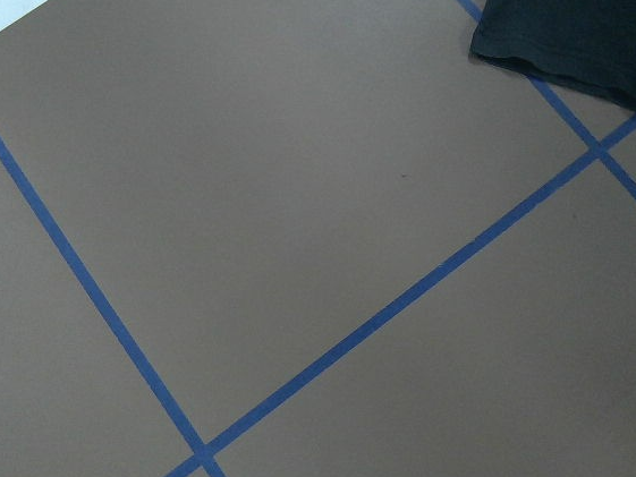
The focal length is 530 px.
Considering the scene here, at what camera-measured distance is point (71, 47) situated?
0.456 m

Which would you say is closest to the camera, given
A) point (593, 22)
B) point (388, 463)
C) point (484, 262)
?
point (388, 463)

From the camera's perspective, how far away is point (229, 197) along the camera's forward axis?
435 millimetres

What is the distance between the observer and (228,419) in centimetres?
40.5

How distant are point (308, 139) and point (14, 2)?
1.174ft

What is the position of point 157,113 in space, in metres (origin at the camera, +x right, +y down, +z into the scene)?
(-0.138, -0.107, 0.446)

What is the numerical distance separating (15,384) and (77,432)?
0.063 meters

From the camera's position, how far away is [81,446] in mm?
400

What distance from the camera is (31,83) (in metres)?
0.449

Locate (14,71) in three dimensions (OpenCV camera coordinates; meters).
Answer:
(-0.266, -0.146, 0.451)

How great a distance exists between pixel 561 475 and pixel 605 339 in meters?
0.109

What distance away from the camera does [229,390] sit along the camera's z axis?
0.409 m

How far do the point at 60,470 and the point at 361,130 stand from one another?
35.8cm

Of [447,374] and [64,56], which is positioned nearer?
[447,374]

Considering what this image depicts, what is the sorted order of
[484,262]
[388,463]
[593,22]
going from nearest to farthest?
[388,463] < [484,262] < [593,22]

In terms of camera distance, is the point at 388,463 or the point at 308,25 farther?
the point at 308,25

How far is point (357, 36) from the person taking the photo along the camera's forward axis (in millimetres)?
461

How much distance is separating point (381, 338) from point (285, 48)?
0.261m

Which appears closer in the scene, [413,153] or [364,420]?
[364,420]

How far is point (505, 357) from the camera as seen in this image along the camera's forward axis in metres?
0.416

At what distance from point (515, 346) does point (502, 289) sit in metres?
0.045

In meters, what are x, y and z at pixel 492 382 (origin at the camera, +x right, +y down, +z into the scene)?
(0.135, 0.111, 0.413)

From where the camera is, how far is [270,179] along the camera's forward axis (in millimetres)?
438
